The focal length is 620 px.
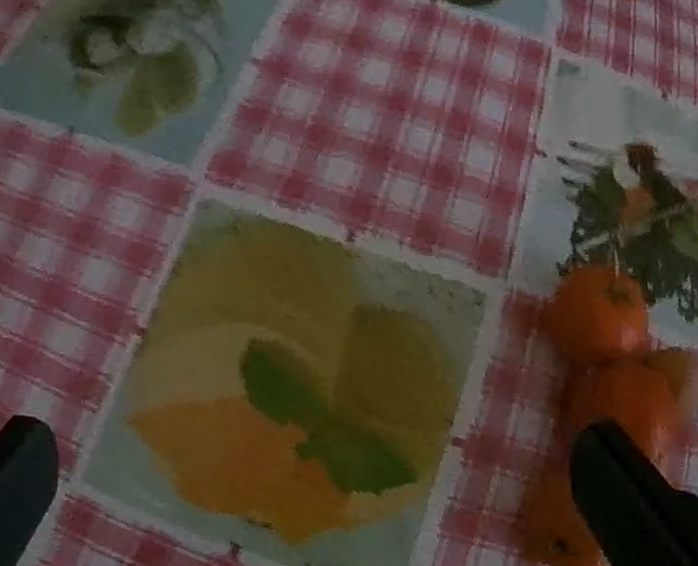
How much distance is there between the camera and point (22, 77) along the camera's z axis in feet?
0.793

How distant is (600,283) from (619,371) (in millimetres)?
31

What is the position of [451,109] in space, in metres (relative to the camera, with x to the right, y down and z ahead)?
(0.044, -0.073, 0.254)

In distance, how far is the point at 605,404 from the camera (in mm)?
188

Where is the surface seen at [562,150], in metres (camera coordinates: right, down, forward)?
(0.094, -0.056, 0.253)

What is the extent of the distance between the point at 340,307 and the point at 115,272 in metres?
0.085

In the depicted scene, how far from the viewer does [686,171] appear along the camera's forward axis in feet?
0.840

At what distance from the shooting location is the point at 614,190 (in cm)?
24.9

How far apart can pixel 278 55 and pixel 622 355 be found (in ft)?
0.610

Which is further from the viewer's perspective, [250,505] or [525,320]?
[525,320]

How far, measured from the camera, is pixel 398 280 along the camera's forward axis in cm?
22.7

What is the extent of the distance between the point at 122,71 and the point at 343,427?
6.95 inches

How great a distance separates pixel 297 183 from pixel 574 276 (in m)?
0.110

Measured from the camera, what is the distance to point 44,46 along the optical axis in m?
0.248

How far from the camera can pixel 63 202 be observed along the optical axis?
8.86 inches

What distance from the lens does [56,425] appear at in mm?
198

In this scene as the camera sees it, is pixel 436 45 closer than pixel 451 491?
No

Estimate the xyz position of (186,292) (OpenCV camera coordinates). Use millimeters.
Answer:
(-59, 4, 219)

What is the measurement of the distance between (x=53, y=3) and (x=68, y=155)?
0.094m

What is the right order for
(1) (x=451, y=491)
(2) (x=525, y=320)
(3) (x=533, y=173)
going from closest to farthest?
(1) (x=451, y=491), (2) (x=525, y=320), (3) (x=533, y=173)

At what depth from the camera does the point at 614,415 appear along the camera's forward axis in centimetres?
18.5

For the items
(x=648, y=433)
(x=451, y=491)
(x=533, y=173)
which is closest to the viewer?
(x=648, y=433)

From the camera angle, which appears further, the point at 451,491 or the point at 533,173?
the point at 533,173
